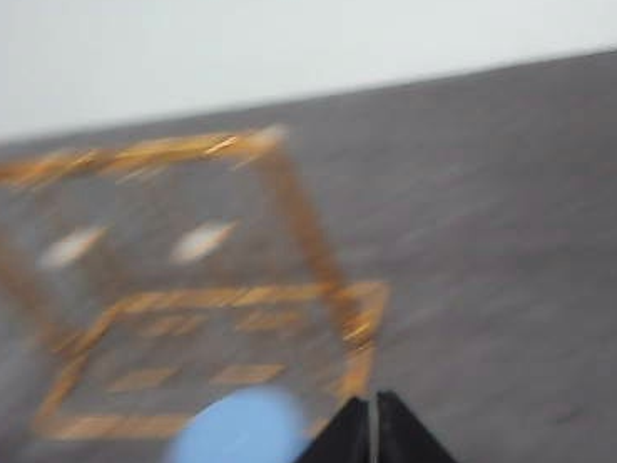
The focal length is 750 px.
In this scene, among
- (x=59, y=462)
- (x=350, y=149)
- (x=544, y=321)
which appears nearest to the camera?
(x=544, y=321)

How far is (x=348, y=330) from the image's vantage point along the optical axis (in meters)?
0.475

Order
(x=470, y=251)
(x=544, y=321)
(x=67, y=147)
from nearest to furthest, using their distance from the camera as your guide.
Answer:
(x=544, y=321) → (x=470, y=251) → (x=67, y=147)

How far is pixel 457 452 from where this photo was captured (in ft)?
1.342

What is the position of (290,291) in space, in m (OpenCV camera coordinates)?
(-0.014, 0.045, 0.568)

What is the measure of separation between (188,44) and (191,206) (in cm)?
22.7

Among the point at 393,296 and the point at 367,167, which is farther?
the point at 367,167

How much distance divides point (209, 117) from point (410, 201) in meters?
0.340

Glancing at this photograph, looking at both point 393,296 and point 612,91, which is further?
point 612,91

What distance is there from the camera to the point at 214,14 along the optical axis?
0.820 meters

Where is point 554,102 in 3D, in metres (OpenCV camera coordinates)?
(0.221, -0.116, 0.668)

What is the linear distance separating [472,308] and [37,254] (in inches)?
17.05

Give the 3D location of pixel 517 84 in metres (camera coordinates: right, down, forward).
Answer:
(0.200, -0.141, 0.714)

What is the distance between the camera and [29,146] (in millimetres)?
965

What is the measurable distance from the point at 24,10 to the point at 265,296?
0.514 metres

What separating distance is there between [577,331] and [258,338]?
0.716ft

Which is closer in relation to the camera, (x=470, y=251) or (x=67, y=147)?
(x=470, y=251)

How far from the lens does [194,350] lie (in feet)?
1.801

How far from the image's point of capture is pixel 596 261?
491mm

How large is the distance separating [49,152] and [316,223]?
440 mm

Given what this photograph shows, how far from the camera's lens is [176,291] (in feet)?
2.015

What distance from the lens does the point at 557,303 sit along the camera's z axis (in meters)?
0.472

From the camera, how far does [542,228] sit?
535 mm
